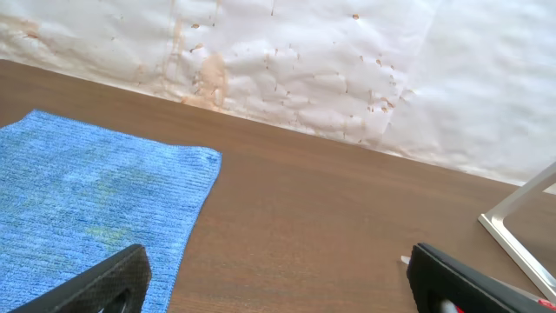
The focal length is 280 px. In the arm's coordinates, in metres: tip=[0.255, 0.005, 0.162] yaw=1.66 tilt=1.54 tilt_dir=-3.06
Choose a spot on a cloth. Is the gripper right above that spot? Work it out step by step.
Cloth: at (105, 189)
Going straight down, the gripper lands: below the picture
Gap right in the picture ≈ -0.177 m
Gap up in the picture ≈ 0.198 m
Picture right, in the arm's axes = (cos(yaw), sin(yaw)) = (cos(1.66), sin(1.66)) = (-0.089, 0.996)
Picture up, in the arm's axes = (-sin(yaw), cos(yaw)) = (-0.996, -0.089)
Move = gap right × picture right + gap up × picture up = -0.177 × (-0.089, 0.996) + 0.198 × (-0.996, -0.089) = (-0.181, -0.194) m
Goal = tip + move = (0.255, 0.005) + (-0.181, -0.194) = (0.074, -0.189) m
Distance to move = √((-0.181)² + (-0.194)²) = 0.265 m
Lined up (within 0.02 m)? 0.265 ≥ 0.02, so no
